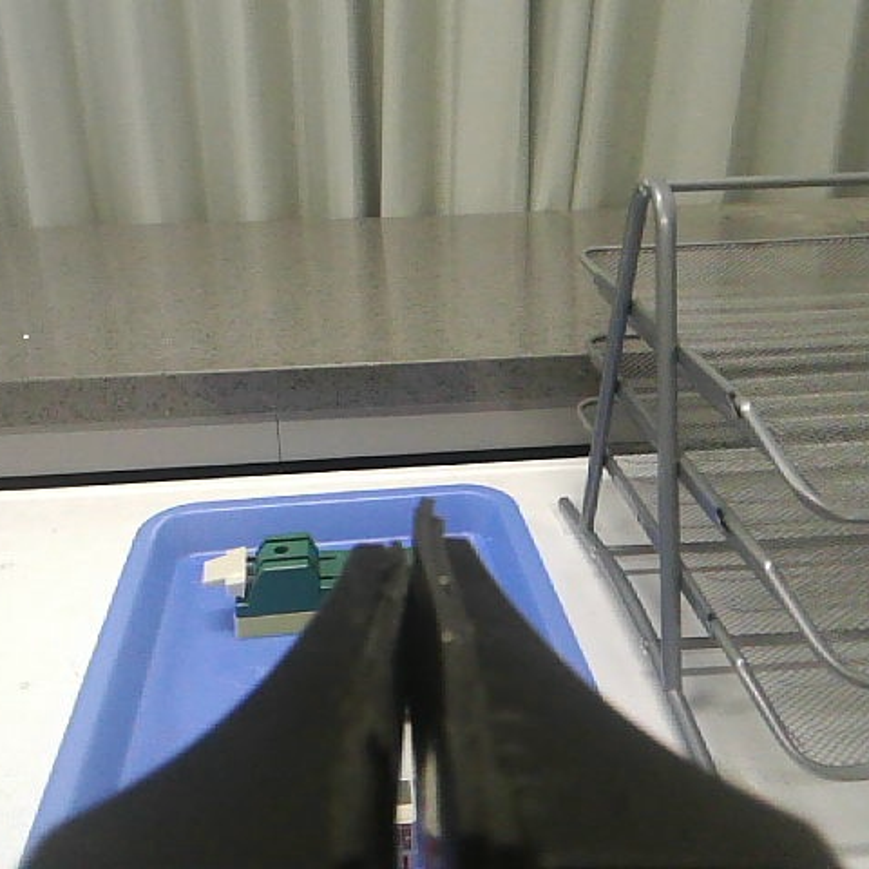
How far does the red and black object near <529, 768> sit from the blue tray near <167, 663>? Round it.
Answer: 50 cm.
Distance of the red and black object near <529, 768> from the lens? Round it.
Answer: 7 cm.
